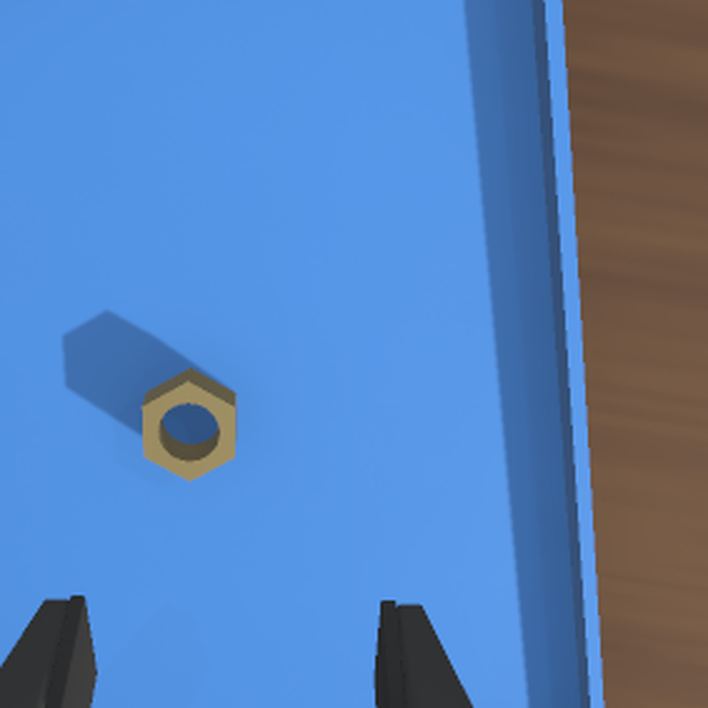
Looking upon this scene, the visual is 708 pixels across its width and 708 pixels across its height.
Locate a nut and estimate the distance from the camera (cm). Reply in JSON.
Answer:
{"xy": [178, 451], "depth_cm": 18.8}

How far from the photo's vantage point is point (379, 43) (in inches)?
7.02

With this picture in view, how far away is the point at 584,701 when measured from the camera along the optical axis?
21.3cm

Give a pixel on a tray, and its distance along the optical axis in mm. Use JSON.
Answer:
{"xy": [143, 218], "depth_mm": 182}

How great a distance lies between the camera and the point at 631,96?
187 millimetres

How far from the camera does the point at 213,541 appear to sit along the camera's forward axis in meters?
0.199

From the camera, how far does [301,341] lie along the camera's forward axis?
7.49 inches

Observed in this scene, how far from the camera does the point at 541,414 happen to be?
0.198 m

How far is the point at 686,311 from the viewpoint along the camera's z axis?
0.652ft

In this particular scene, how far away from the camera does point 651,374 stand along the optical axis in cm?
20.1
